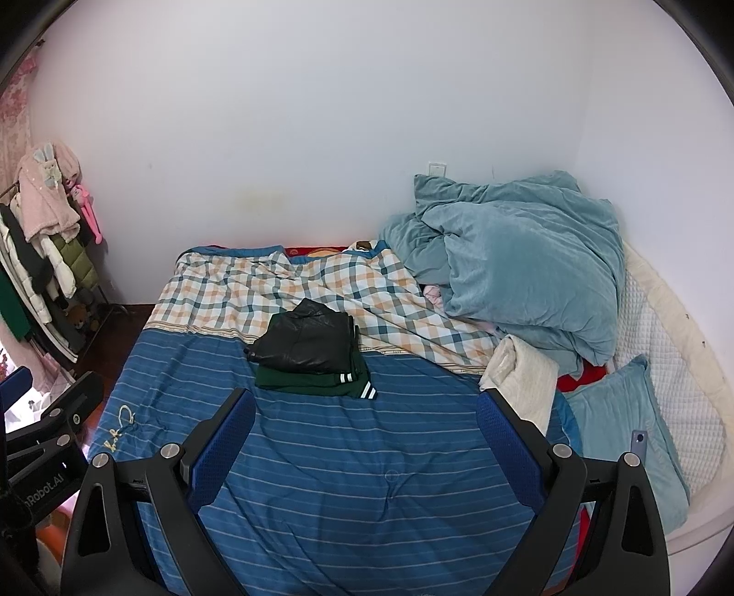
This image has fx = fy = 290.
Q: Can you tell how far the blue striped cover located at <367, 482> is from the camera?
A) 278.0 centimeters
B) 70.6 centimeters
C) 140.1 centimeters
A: B
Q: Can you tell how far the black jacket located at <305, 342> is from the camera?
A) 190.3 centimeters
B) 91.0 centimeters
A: B
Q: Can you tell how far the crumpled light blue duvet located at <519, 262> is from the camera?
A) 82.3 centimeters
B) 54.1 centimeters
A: A
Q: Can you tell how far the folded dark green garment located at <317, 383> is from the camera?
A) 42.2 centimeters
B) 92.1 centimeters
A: B
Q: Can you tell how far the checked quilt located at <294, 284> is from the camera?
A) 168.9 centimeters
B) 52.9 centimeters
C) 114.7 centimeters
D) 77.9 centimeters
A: C
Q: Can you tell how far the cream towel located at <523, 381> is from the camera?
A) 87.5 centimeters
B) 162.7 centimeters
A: A
